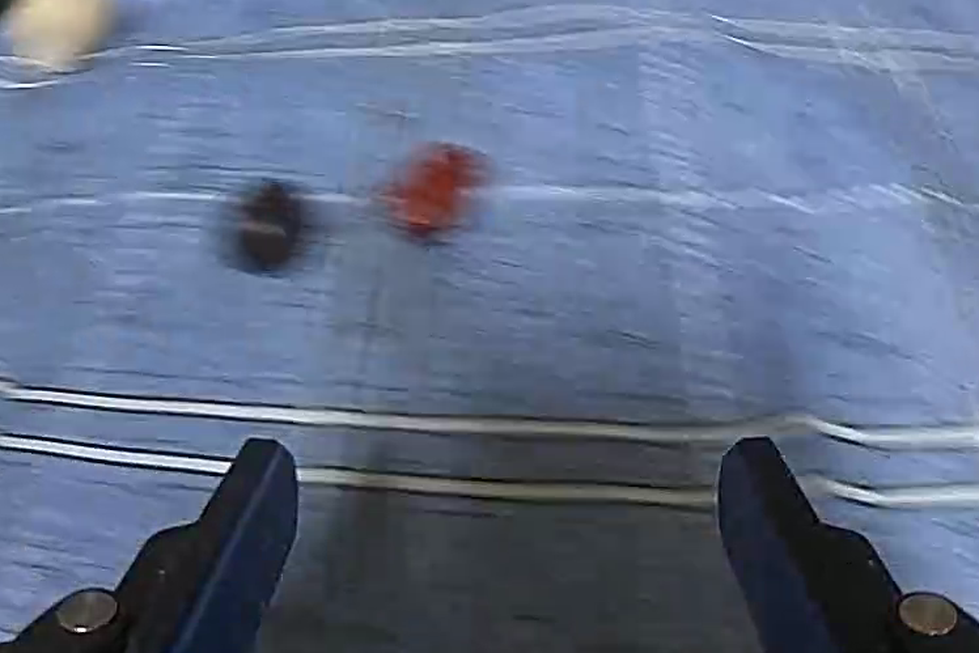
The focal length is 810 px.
Turn this photo 90° to the right: does the red fruit at (431, 186) end up below or above the dark fruit at (265, 225)? Answer: Below
Which side of the dark fruit at (265, 225), right or left in the camera view, faces away from the red fruit at (431, 186)? Answer: Left
